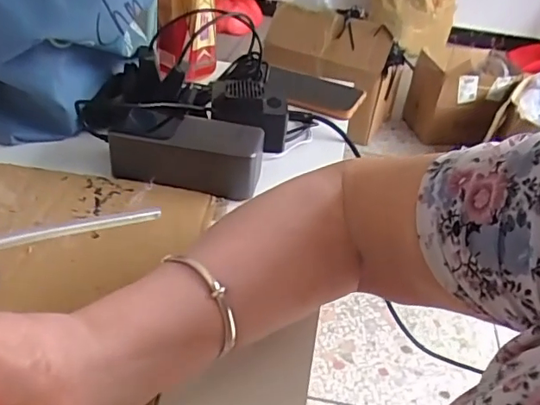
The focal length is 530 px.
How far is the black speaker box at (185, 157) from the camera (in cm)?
46.6
